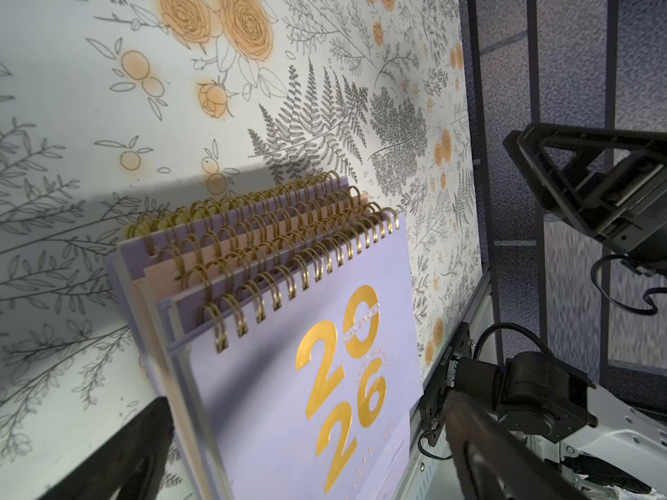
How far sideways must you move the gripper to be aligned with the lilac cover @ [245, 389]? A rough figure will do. left: 2 cm
